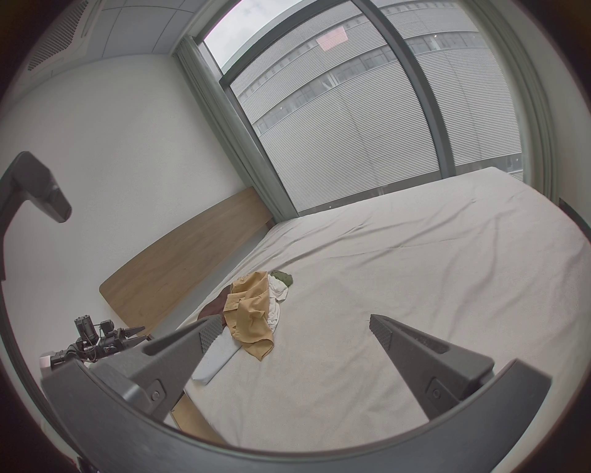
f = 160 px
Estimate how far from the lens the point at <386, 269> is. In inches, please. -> 19.4 inches
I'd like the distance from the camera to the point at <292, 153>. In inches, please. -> 53.3 inches
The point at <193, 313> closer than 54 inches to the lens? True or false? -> true
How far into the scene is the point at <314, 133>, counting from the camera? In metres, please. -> 1.184 metres
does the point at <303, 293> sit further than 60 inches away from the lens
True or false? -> false
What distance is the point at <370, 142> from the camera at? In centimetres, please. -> 103.9 centimetres
